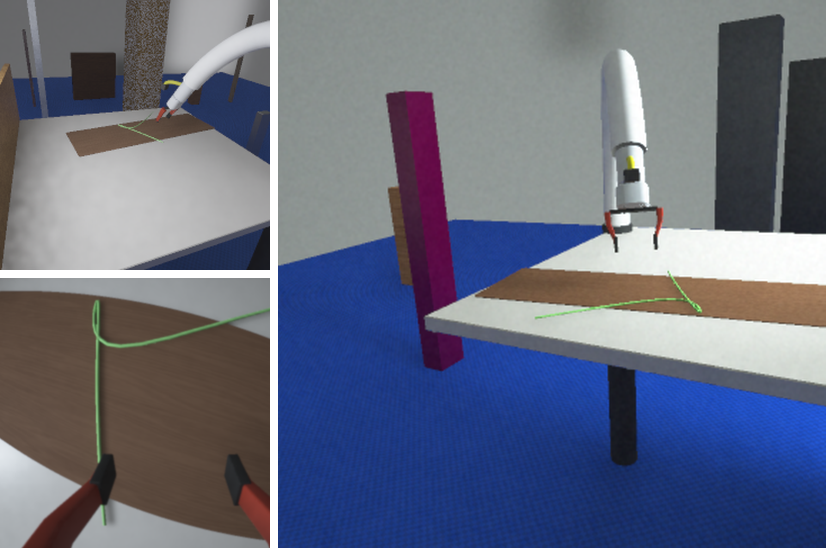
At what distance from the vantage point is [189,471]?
0.184m

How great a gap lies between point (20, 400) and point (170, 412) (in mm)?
183

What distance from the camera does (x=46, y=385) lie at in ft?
0.756

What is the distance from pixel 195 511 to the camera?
177 millimetres

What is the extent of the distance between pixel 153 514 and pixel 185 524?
0.033 metres

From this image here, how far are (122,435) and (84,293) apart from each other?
0.194 m

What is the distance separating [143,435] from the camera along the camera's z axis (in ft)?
0.651

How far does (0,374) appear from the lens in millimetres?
252

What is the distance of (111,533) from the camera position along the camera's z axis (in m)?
0.192

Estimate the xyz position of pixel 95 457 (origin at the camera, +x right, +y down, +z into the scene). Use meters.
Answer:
(-0.041, 0.044, 0.205)

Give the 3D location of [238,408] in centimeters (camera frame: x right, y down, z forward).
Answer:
(9.9, -0.4, 18.3)

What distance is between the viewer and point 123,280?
0.237 metres

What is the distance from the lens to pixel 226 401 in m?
0.187

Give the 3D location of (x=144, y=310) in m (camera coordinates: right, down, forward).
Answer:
(0.008, -0.117, 0.220)

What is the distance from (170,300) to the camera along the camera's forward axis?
0.717 feet
